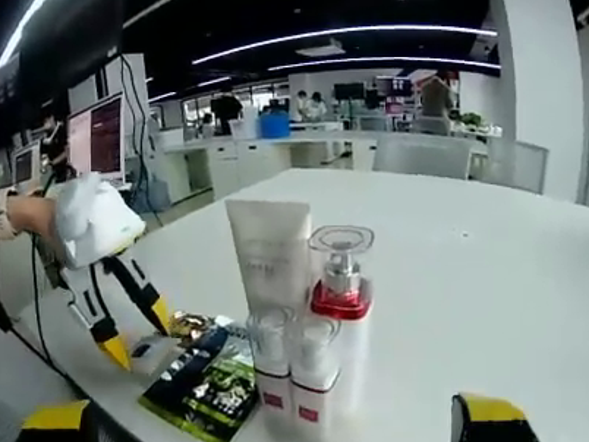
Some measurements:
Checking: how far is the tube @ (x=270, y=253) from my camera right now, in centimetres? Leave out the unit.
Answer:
19.5
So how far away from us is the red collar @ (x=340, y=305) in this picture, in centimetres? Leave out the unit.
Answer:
17.9
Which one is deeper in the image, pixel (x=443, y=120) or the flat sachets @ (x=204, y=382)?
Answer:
pixel (x=443, y=120)
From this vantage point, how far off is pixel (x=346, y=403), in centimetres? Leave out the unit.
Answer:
21.0
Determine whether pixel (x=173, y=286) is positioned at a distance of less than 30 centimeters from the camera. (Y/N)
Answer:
N
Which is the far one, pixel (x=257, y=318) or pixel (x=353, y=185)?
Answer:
pixel (x=353, y=185)
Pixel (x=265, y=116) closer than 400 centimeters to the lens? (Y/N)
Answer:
Y
